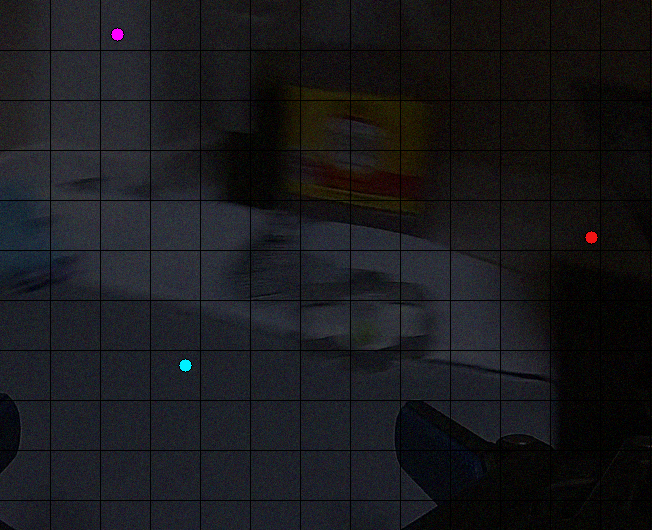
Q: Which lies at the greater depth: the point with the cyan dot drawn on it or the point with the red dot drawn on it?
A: My answer is the point with the red dot drawn on it.
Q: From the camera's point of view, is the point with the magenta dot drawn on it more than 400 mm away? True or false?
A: True
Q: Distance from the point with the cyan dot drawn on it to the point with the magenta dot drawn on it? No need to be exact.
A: The distance is about 341 mm.
